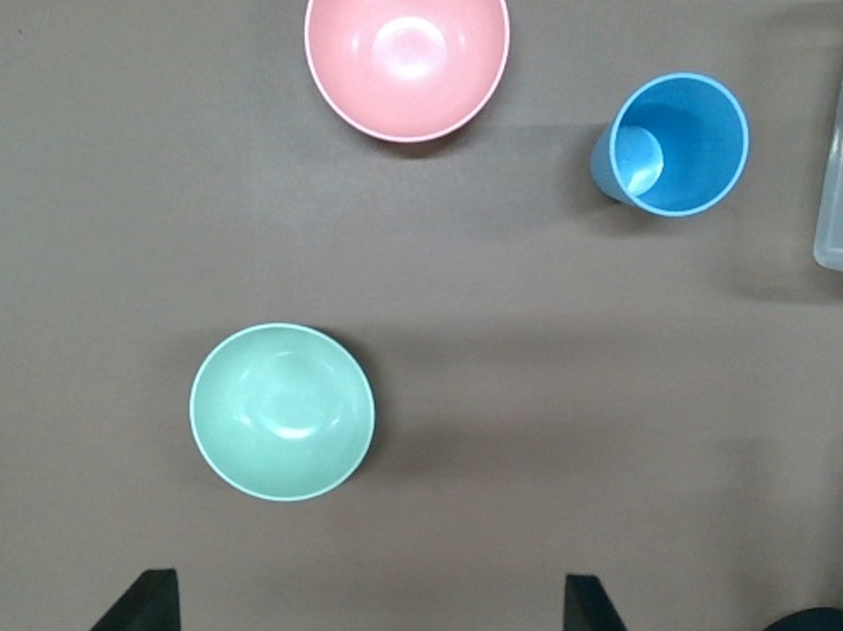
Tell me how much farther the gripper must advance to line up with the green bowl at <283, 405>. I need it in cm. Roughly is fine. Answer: 37 centimeters.
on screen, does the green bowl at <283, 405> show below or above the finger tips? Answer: Above.
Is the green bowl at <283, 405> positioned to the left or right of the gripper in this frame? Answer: Left.
